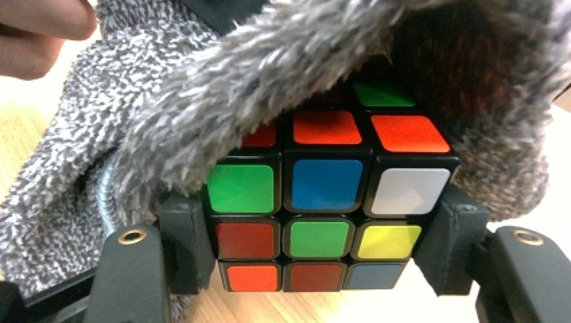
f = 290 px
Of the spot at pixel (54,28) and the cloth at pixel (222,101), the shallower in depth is the cloth at pixel (222,101).
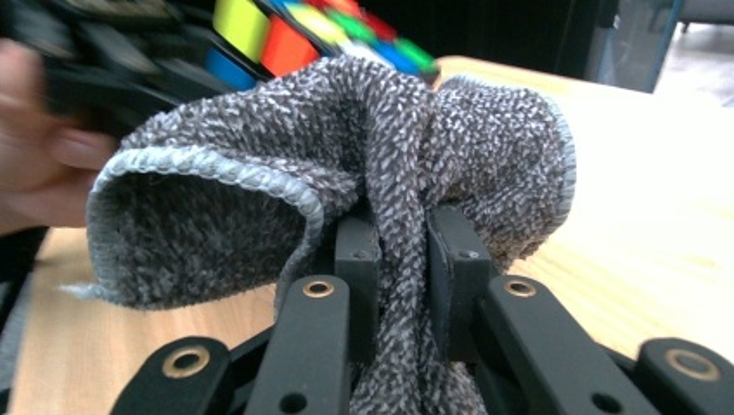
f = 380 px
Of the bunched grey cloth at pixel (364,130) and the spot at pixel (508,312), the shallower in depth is the spot at pixel (508,312).
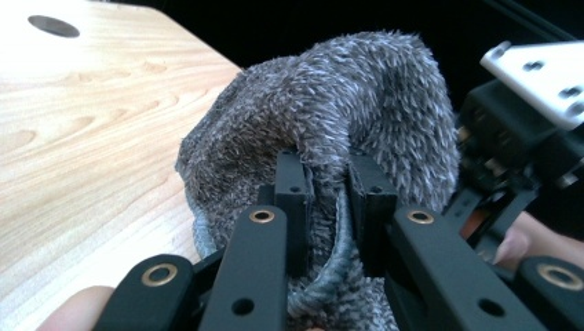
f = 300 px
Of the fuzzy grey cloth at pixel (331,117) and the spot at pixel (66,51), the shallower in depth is the fuzzy grey cloth at pixel (331,117).
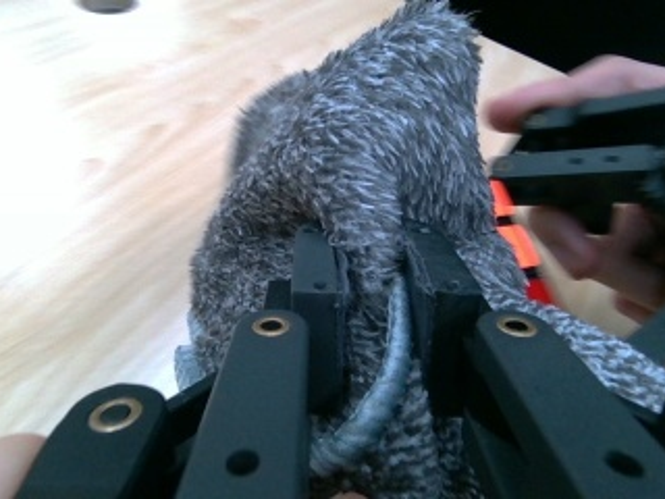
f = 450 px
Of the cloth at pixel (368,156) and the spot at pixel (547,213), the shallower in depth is the cloth at pixel (368,156).
